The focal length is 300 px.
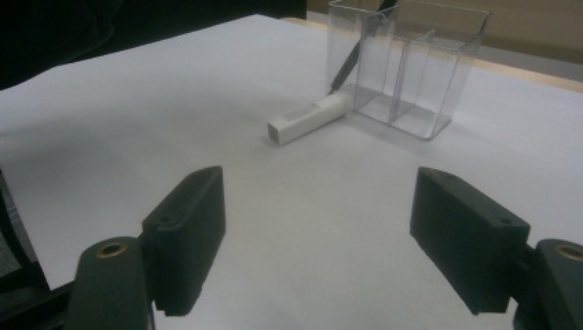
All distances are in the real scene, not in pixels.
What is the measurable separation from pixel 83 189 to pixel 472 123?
1.191 ft

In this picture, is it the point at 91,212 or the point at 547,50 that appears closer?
the point at 91,212

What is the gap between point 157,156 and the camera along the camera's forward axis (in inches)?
10.65

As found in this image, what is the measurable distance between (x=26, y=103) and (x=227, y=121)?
249mm

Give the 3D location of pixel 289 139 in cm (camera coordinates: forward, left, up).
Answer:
(27.9, 0.1, 2.4)

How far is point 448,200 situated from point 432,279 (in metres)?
0.114

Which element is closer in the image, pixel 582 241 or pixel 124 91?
pixel 582 241

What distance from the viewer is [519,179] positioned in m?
0.238

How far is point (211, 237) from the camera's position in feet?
0.276

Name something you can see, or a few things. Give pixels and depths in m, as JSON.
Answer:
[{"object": "dark stick", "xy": [354, 58], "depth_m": 0.288}]

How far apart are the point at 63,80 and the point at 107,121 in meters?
0.152

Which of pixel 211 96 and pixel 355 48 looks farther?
pixel 211 96

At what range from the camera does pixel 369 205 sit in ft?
0.722

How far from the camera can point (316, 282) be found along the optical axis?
17.5cm

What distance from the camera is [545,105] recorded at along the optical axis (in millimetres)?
327

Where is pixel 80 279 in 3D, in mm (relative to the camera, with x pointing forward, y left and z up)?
(54, 39, -21)

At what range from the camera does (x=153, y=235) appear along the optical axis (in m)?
0.064

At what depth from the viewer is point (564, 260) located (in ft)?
0.197
